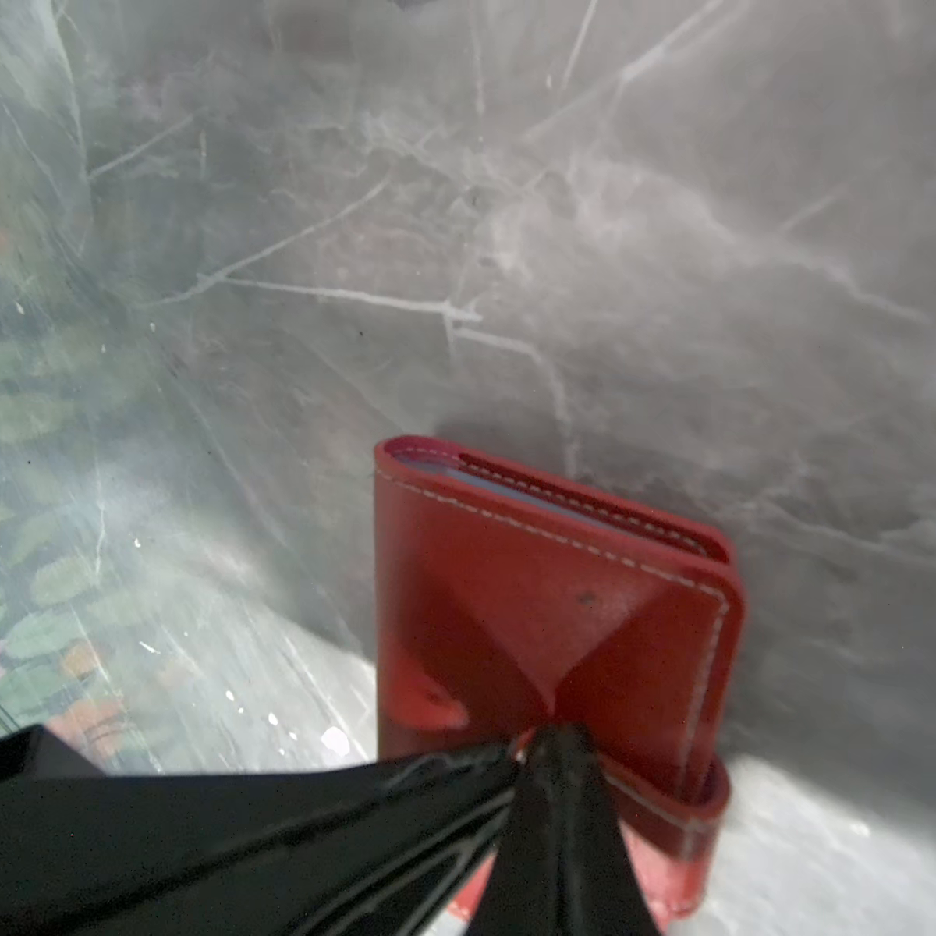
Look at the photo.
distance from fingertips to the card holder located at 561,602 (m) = 0.028
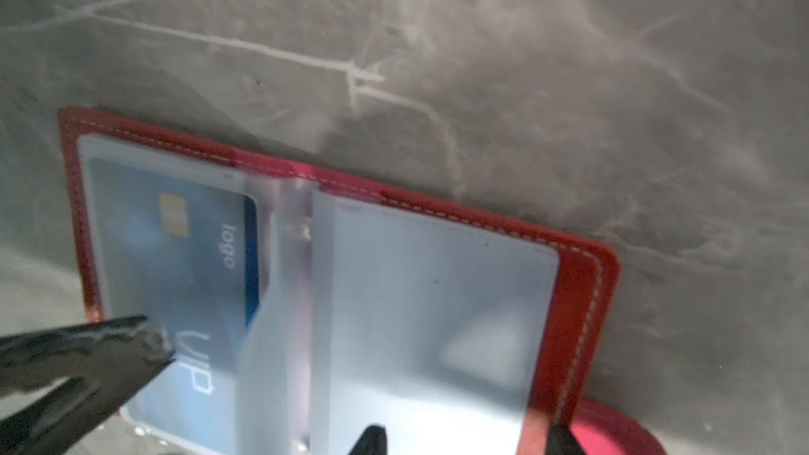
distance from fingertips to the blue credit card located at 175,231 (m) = 0.094
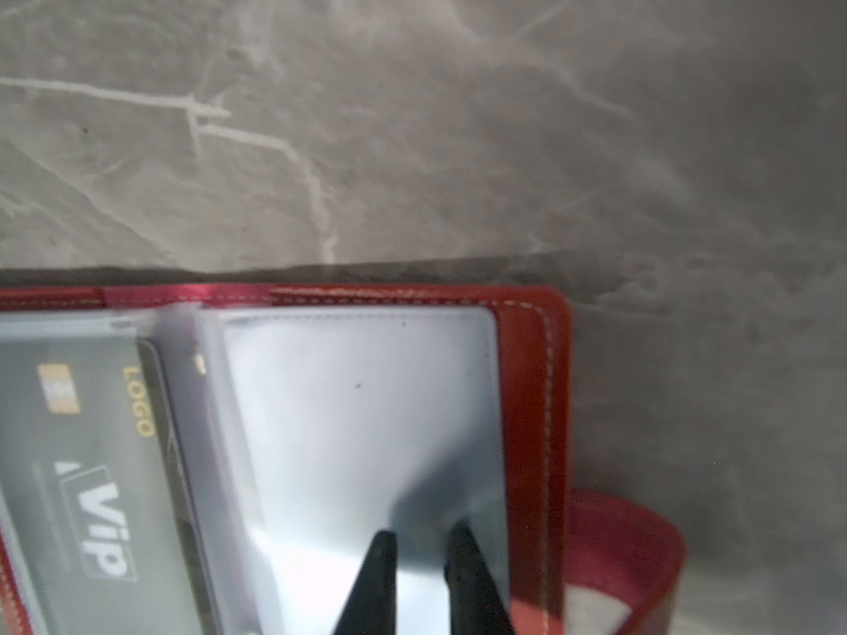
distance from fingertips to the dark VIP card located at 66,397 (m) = 0.081
